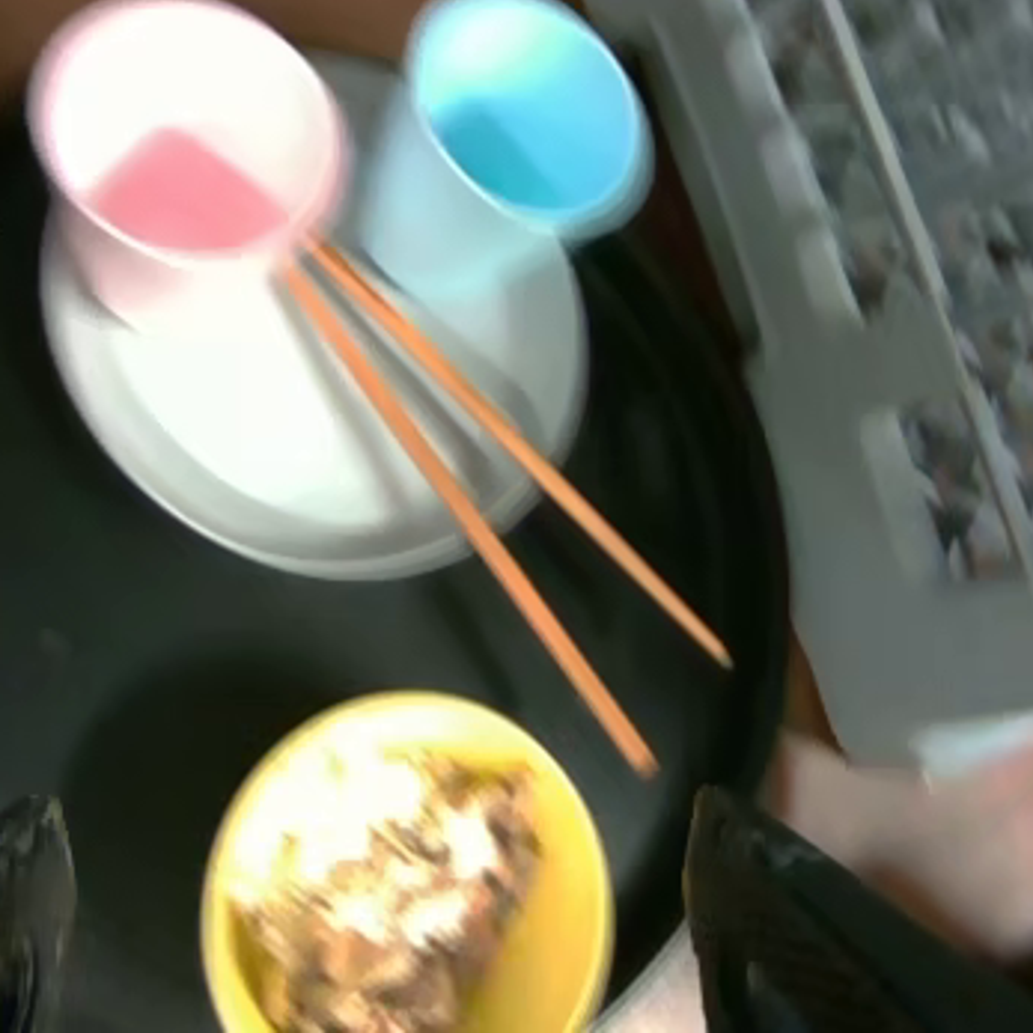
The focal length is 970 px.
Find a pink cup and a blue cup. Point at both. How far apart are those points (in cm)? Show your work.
Pink cup: at (183, 108), depth ≈ 27.2 cm
Blue cup: at (525, 108), depth ≈ 31.3 cm
Offset in the image plane ≈ 10.4 cm
Depth offset = 31.3 - 27.2 = 4.1 cm
Straight-line distance = sqrt(offset in the image plane^2 + depth offset^2) = sqrt(10.4^2 + 4.1^2) = 11.2 cm
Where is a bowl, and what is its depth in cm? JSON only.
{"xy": [540, 989], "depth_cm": 29.9}
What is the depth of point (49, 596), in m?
0.304
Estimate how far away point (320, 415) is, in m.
0.341
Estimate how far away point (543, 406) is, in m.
0.370
